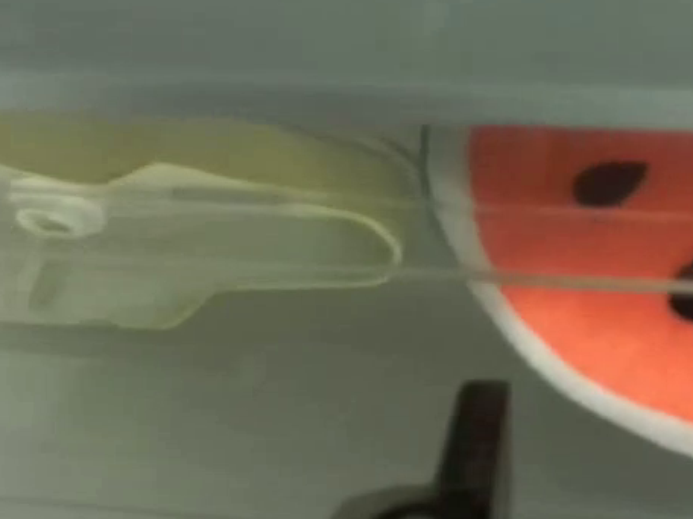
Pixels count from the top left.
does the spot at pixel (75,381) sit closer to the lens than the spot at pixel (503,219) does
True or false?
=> False
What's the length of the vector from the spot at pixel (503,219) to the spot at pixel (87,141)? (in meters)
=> 0.08 m
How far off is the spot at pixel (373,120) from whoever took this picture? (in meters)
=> 0.10 m
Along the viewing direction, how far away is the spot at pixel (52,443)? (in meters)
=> 0.27 m
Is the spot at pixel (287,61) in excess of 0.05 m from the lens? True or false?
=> True
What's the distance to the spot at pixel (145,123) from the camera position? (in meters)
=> 0.20 m
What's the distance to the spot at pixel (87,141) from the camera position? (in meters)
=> 0.20 m
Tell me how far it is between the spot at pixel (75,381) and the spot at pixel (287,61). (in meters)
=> 0.19 m
